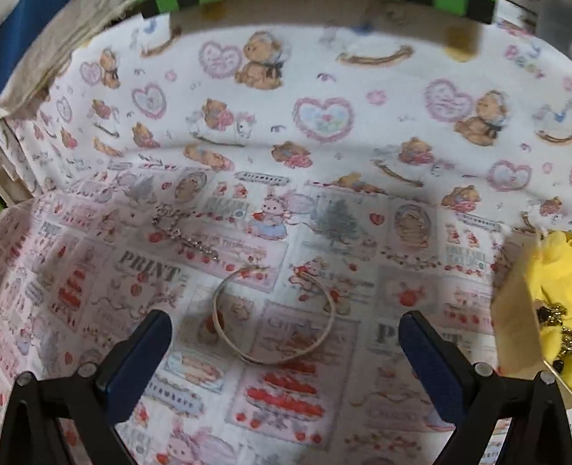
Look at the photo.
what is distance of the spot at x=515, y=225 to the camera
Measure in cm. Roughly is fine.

Roughly 16cm from the viewpoint.

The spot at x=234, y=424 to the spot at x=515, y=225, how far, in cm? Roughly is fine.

Best guess: 24cm.

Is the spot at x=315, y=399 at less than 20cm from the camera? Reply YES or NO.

YES

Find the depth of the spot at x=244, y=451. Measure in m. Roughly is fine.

0.10m or so.

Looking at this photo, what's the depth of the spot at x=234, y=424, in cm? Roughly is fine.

About 11cm from the camera.

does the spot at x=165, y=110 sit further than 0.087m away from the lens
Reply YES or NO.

YES

